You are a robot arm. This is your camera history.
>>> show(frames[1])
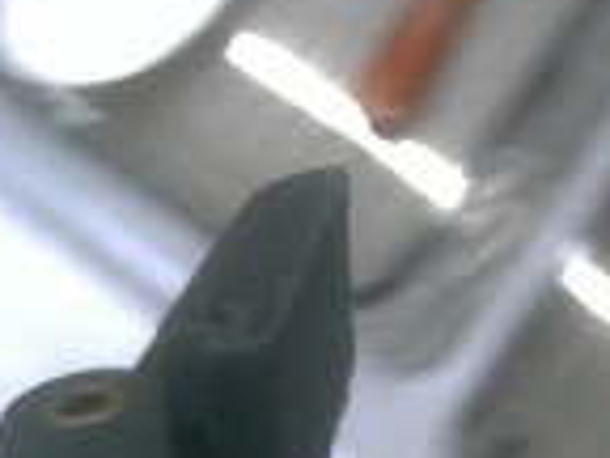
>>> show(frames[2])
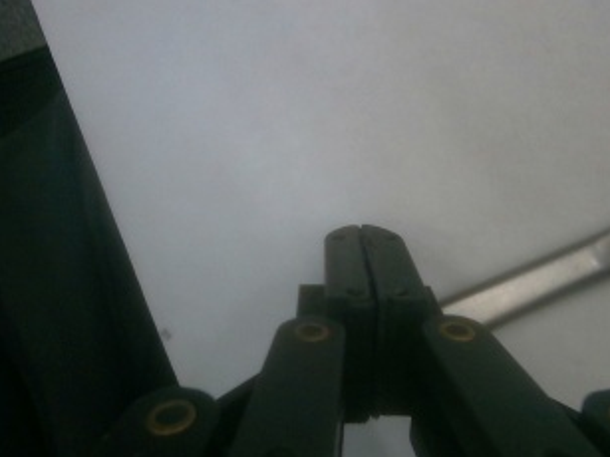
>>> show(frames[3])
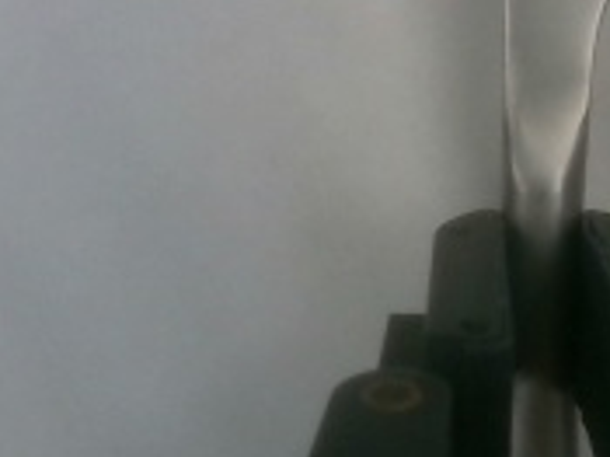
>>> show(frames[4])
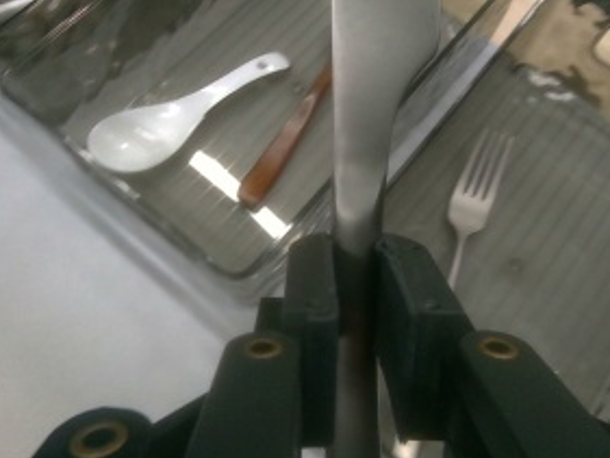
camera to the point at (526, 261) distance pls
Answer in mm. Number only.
274
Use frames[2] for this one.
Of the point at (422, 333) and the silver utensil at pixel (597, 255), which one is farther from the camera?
silver utensil at pixel (597, 255)
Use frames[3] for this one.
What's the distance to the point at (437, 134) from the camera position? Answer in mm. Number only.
127
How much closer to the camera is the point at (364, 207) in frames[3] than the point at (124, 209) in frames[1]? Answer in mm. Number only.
114
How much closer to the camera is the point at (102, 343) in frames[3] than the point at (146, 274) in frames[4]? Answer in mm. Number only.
132
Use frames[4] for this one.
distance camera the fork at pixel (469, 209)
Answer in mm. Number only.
278
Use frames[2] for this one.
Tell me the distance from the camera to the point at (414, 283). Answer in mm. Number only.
76
